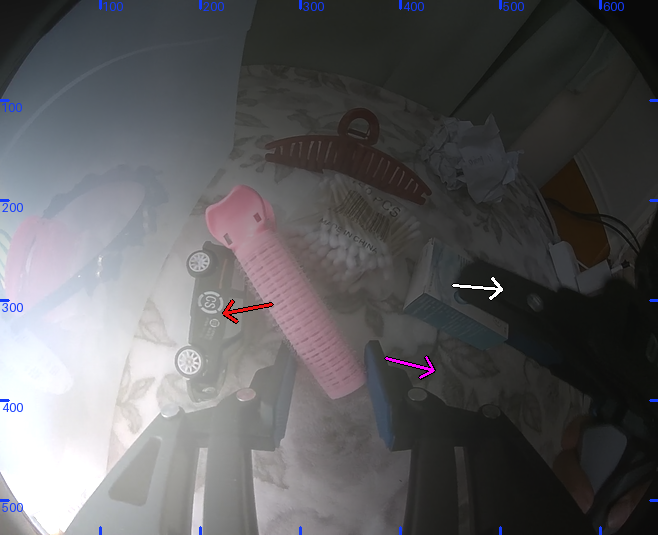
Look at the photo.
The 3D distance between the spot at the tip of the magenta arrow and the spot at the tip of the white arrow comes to 0.08 m.
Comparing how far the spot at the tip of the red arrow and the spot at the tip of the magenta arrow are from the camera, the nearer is the spot at the tip of the red arrow.
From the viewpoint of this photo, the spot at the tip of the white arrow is 0.08 m away.
